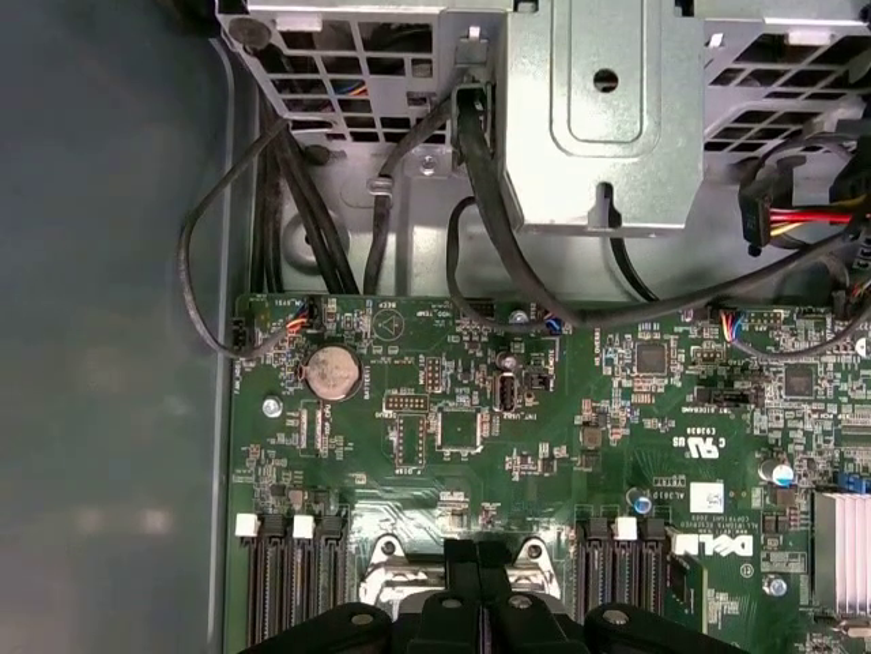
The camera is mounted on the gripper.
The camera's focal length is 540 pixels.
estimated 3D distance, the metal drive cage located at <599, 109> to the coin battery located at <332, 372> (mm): 127
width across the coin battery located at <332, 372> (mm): 21
